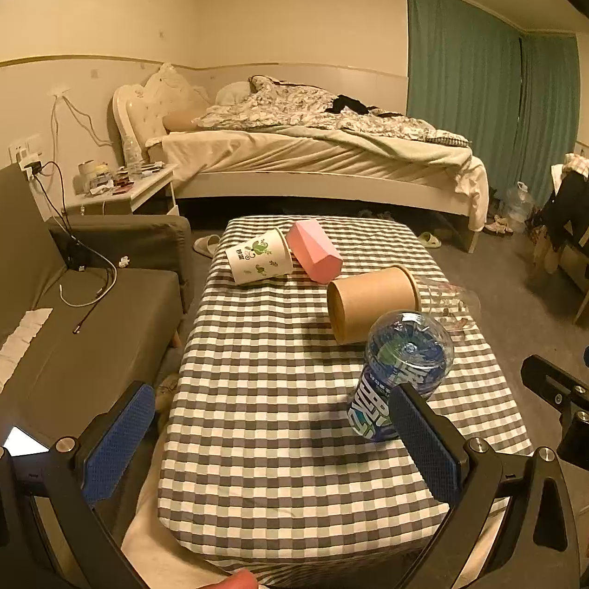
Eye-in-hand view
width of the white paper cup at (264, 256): 80 millimetres
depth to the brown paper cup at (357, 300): 280 millimetres
